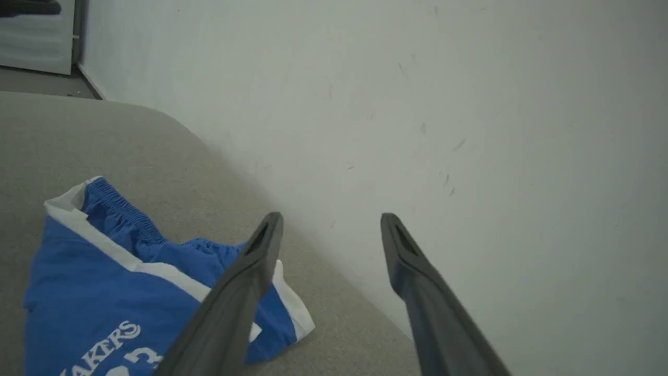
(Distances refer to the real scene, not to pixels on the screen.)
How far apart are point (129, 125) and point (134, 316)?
0.375 metres

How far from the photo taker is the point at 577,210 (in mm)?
321

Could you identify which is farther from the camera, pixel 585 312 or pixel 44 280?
pixel 585 312

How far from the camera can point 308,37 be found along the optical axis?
1.668 ft

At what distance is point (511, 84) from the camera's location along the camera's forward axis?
1.115 ft

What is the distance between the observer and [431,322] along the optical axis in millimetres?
62

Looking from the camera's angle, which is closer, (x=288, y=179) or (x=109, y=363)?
(x=109, y=363)

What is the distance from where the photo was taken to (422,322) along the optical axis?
2.59 inches

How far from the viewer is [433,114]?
40.2 centimetres

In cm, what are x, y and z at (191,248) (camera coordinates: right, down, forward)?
(-14.0, 6.3, 25.8)

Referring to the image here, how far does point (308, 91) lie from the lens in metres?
0.531

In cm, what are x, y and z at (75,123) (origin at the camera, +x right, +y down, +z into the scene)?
(-38.4, -9.4, 37.8)

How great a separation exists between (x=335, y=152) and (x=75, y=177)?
0.386m

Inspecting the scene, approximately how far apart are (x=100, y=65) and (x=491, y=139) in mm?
1644

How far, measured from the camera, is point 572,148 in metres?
0.315

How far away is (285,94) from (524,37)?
0.427m

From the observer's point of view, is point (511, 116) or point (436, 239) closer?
point (511, 116)
